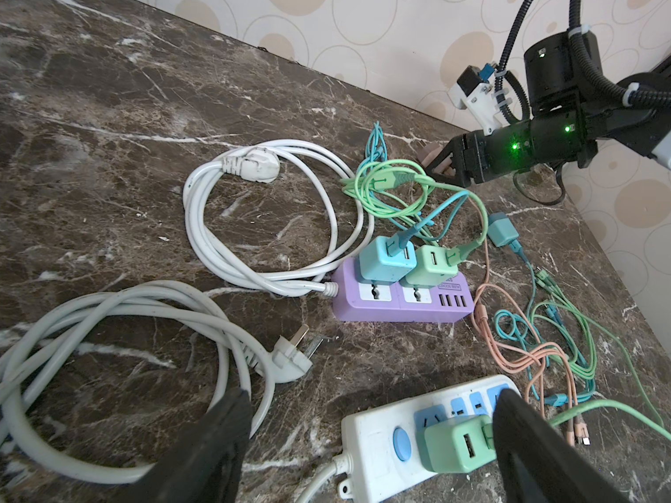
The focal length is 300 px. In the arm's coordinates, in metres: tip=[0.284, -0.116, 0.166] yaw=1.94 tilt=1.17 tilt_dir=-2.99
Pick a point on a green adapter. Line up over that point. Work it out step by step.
Green adapter: pixel (456, 441)
Going straight down, the gripper lands at: (262, 449)
Error right in the picture ≈ 0.112 m
Error up in the picture ≈ 0.002 m
Picture right, in the arm's axes = (cos(yaw), sin(yaw)) = (cos(1.94), sin(1.94)) = (-0.361, 0.933)
Picture up, in the arm's axes = (-sin(yaw), cos(yaw)) = (-0.933, -0.361)
Move = error right × picture right + error up × picture up = 0.112 × (-0.361, 0.933) + 0.002 × (-0.933, -0.361) = (-0.042, 0.104) m
New position = tip + move = (0.284, -0.116) + (-0.042, 0.104) = (0.242, -0.012) m
Length of the move = √((-0.042)² + 0.104²) = 0.112 m
Lined up before the move (within 0.02 m)? 0.112 ≥ 0.02, so no
